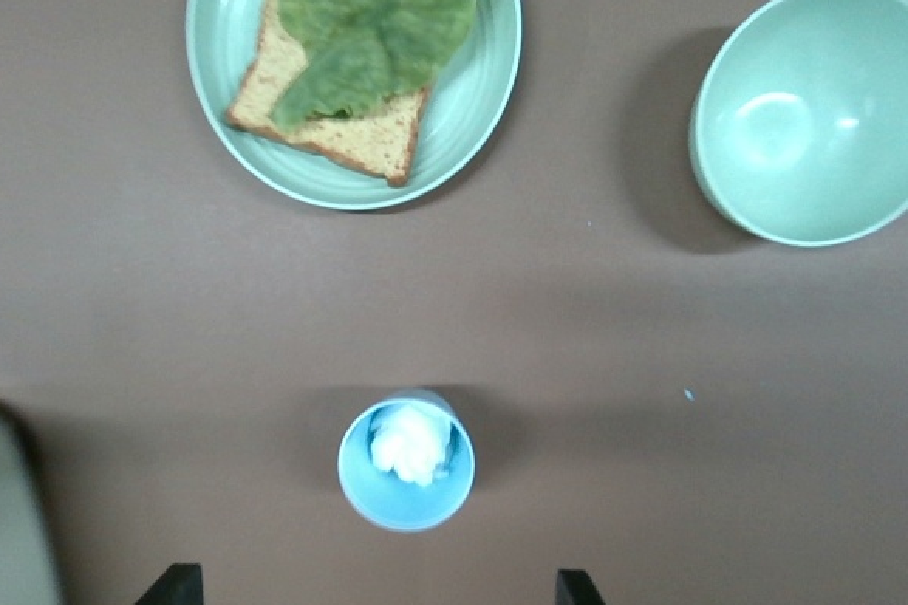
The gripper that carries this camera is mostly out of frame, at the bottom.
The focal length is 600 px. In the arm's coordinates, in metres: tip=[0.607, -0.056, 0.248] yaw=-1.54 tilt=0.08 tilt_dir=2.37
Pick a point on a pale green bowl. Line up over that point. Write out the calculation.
Pale green bowl: pixel (800, 116)
Going straight down, the gripper lands at: (421, 424)
Offset right in the picture: about 0.232 m
Offset up in the picture: about 0.184 m
Picture right, in the arm's axes = (cos(yaw), sin(yaw)) = (cos(-1.54), sin(-1.54)) = (0.031, -1.000)
Picture up, in the arm's axes = (-sin(yaw), cos(yaw)) = (1.000, 0.031)
Move = offset right * picture right + offset up * picture up = 0.232 * (0.031, -1.000) + 0.184 * (1.000, 0.031) = (0.191, -0.226) m
Target = tip + move = (0.607, -0.056) + (0.191, -0.226) = (0.798, -0.282) m
Length of the move = sqrt(0.191^2 + (-0.226)^2) = 0.296 m
Lined up before the move (within 0.02 m)? 0.296 >= 0.02, so no
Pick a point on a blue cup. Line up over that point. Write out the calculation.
Blue cup: pixel (401, 506)
Going straight down, the gripper lands at: (421, 424)
Offset right in the picture: about -0.012 m
Offset up in the picture: about -0.047 m
Picture right, in the arm's axes = (cos(yaw), sin(yaw)) = (cos(-1.54), sin(-1.54)) = (0.031, -1.000)
Picture up, in the arm's axes = (-sin(yaw), cos(yaw)) = (1.000, 0.031)
Move = offset right * picture right + offset up * picture up = -0.012 * (0.031, -1.000) + (-0.047) * (1.000, 0.031) = (-0.047, 0.011) m
Target = tip + move = (0.607, -0.056) + (-0.047, 0.011) = (0.560, -0.045) m
Length of the move = sqrt((-0.047)^2 + 0.011^2) = 0.048 m
Lined up before the move (within 0.02 m)? 0.048 >= 0.02, so no
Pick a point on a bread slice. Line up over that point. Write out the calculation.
Bread slice: pixel (376, 143)
Going straight down, the gripper lands at: (421, 424)
Offset right in the picture: about -0.024 m
Offset up in the picture: about 0.173 m
Picture right, in the arm's axes = (cos(yaw), sin(yaw)) = (cos(-1.54), sin(-1.54)) = (0.031, -1.000)
Picture up, in the arm's axes = (-sin(yaw), cos(yaw)) = (1.000, 0.031)
Move = offset right * picture right + offset up * picture up = -0.024 * (0.031, -1.000) + 0.173 * (1.000, 0.031) = (0.172, 0.029) m
Target = tip + move = (0.607, -0.056) + (0.172, 0.029) = (0.779, -0.027) m
Length of the move = sqrt(0.172^2 + 0.029^2) = 0.174 m
Lined up before the move (within 0.02 m)? 0.174 >= 0.02, so no
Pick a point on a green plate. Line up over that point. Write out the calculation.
Green plate: pixel (472, 90)
Going straight down, the gripper lands at: (421, 424)
Offset right in the picture: about 0.034 m
Offset up in the picture: about 0.206 m
Picture right, in the arm's axes = (cos(yaw), sin(yaw)) = (cos(-1.54), sin(-1.54)) = (0.031, -1.000)
Picture up, in the arm's axes = (-sin(yaw), cos(yaw)) = (1.000, 0.031)
Move = offset right * picture right + offset up * picture up = 0.034 * (0.031, -1.000) + 0.206 * (1.000, 0.031) = (0.207, -0.028) m
Target = tip + move = (0.607, -0.056) + (0.207, -0.028) = (0.814, -0.084) m
Length of the move = sqrt(0.207^2 + (-0.028)^2) = 0.209 m
Lined up before the move (within 0.02 m)? 0.209 >= 0.02, so no
